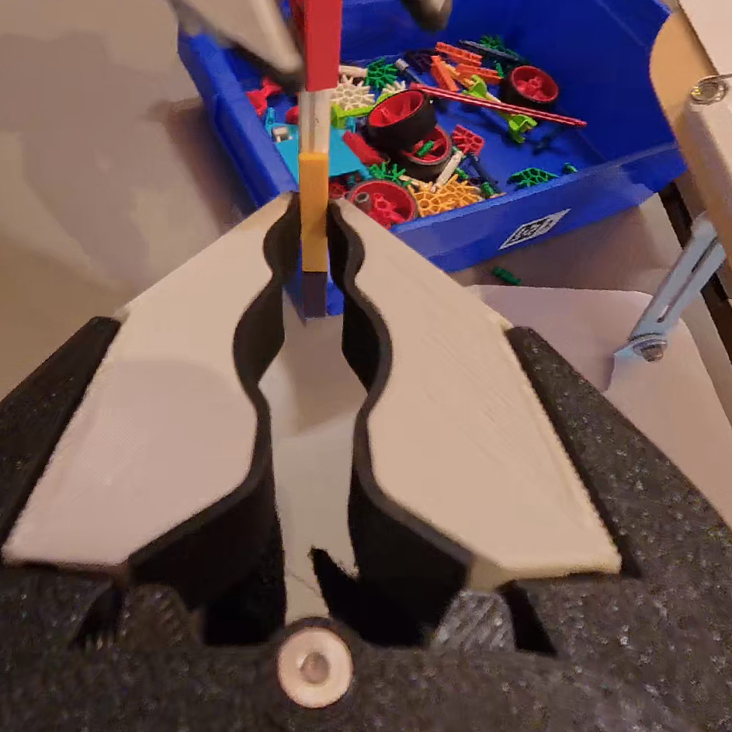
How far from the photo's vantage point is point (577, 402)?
8.6 cm

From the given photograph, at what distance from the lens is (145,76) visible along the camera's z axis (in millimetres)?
380

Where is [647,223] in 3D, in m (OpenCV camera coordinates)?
(0.200, -0.108, 0.455)

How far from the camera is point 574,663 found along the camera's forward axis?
62 millimetres

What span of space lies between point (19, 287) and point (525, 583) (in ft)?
1.023

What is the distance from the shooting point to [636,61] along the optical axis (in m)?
0.417

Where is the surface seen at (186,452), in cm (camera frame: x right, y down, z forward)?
(-2.2, 0.9, 7.6)

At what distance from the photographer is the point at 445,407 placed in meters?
0.084

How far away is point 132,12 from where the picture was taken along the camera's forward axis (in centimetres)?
39.9

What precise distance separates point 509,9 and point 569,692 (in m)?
0.528

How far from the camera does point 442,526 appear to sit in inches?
2.80

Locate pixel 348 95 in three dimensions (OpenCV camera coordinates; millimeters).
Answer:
(-13, -194, 414)

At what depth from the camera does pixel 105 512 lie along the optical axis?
0.226ft

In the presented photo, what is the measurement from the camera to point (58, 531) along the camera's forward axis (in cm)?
6.7
